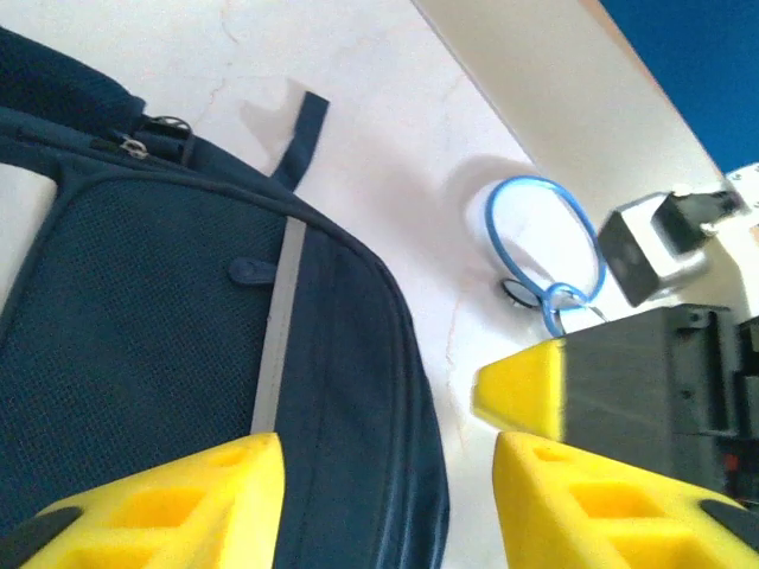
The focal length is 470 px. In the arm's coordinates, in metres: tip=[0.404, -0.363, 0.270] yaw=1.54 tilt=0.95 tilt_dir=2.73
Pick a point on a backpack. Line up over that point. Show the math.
Backpack: pixel (120, 378)
Spot straight below the gripper: (213, 468)
Error right in the picture ≈ -0.059 m
Error up in the picture ≈ 0.037 m
Picture right, in the arm's axes = (cos(yaw), sin(yaw)) = (cos(1.54), sin(1.54)) = (0.031, 1.000)
Picture up, in the arm's axes = (-sin(yaw), cos(yaw)) = (-1.000, 0.031)
Move = error right × picture right + error up × picture up = -0.059 × (0.031, 1.000) + 0.037 × (-1.000, 0.031) = (-0.039, -0.058) m
New position = tip + move = (0.404, -0.363) + (-0.039, -0.058) = (0.365, -0.421) m
Length of the move = √((-0.039)² + (-0.058)²) = 0.070 m
Lined up before moving (within 0.02 m)? 0.070 ≥ 0.02, so no
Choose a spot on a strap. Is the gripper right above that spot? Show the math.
Strap: pixel (297, 160)
Spot straight below the gripper: (213, 468)
Error right in the picture ≈ 0.035 m
Error up in the picture ≈ 0.245 m
Picture right, in the arm's axes = (cos(yaw), sin(yaw)) = (cos(1.54), sin(1.54)) = (0.031, 1.000)
Picture up, in the arm's axes = (-sin(yaw), cos(yaw)) = (-1.000, 0.031)
Move = error right × picture right + error up × picture up = 0.035 × (0.031, 1.000) + 0.245 × (-1.000, 0.031) = (-0.244, 0.043) m
New position = tip + move = (0.404, -0.363) + (-0.244, 0.043) = (0.160, -0.320) m
Length of the move = √((-0.244)² + 0.043²) = 0.248 m
Lined up (within 0.02 m)? 0.248 ≥ 0.02, so no
